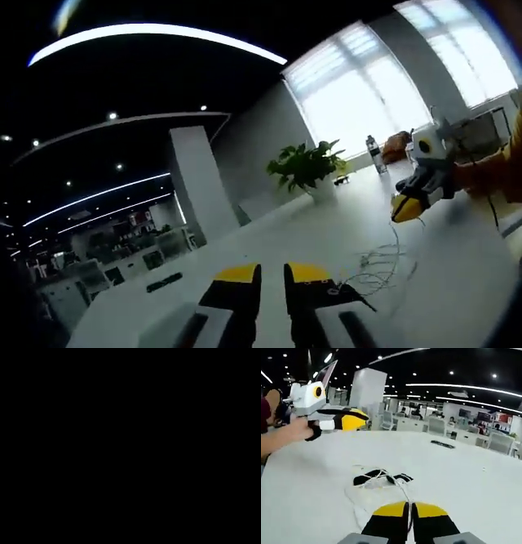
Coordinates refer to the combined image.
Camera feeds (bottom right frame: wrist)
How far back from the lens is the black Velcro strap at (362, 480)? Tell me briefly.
Along the camera's viewing axis, the black Velcro strap at (362, 480) is 10.3 inches out.
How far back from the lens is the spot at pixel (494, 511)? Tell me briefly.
Along the camera's viewing axis, the spot at pixel (494, 511) is 6.6 inches out.
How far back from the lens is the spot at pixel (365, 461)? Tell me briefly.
Along the camera's viewing axis, the spot at pixel (365, 461) is 14.4 inches out.
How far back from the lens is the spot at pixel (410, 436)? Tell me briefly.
Along the camera's viewing axis, the spot at pixel (410, 436) is 35.2 inches out.
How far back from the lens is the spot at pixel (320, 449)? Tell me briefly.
Along the camera's viewing axis, the spot at pixel (320, 449) is 15.7 inches out.
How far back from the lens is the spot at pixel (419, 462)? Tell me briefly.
Along the camera's viewing axis, the spot at pixel (419, 462) is 16.2 inches out.
